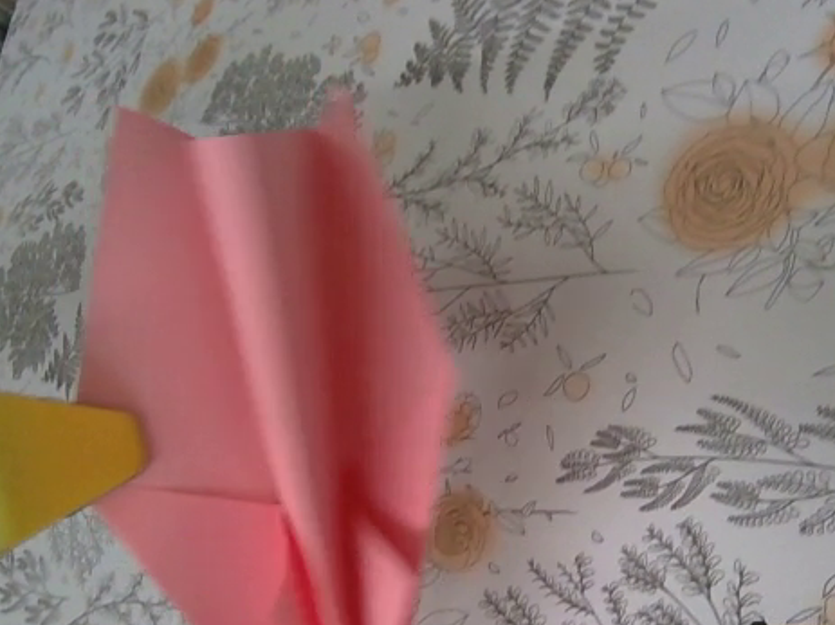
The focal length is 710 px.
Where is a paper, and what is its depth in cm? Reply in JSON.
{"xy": [321, 463], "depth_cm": 16.1}
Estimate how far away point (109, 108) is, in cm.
46.3
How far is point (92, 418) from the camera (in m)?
0.16
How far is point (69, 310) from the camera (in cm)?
43.1
